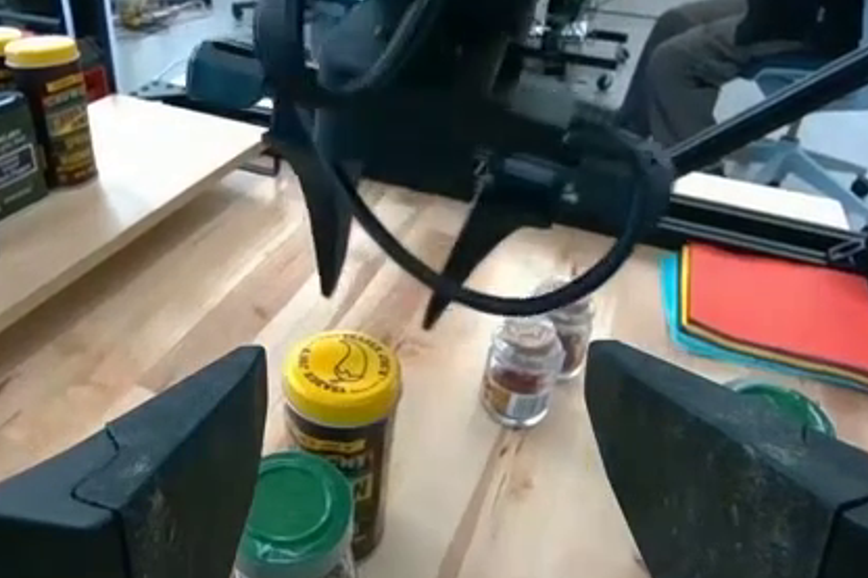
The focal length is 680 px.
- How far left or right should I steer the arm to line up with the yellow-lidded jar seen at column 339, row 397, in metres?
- Just about 0.018 metres left.
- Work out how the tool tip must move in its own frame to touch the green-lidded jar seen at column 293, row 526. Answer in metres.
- Move 0.031 metres left, 0.101 metres down and 0.078 metres forward.
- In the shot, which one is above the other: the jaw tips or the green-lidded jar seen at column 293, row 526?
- In the shot, the jaw tips are above the green-lidded jar seen at column 293, row 526.
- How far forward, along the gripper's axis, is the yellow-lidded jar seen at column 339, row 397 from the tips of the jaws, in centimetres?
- 13.6 centimetres or so.
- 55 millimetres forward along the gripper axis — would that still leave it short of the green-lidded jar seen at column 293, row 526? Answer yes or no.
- Yes
